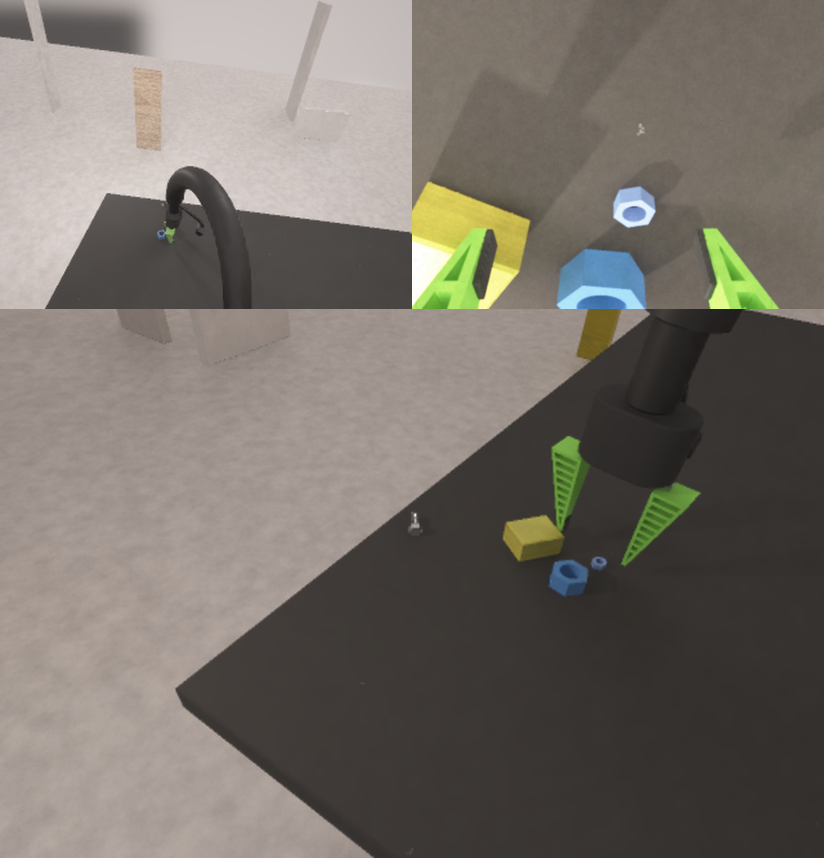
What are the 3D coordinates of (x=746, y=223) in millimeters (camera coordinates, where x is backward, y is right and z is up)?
(-144, 49, -26)

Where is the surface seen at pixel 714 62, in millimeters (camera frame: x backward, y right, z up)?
(-101, 26, 25)

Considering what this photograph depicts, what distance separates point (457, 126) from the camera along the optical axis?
0.371ft

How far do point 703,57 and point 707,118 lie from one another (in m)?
0.020

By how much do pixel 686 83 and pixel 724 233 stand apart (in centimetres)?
7.1

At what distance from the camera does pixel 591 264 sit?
14.9 centimetres

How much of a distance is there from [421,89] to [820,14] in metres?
0.108

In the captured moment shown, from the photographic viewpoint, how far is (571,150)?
120mm

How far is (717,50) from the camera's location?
99 millimetres

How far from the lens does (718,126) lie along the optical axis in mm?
115

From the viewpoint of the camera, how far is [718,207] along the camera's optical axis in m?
0.138

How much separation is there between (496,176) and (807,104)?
101mm

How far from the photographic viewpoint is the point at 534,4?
0.295ft

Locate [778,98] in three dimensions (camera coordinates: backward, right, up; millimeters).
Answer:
(-109, 45, 16)

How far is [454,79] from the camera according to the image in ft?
0.336

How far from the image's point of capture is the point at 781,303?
0.183 metres
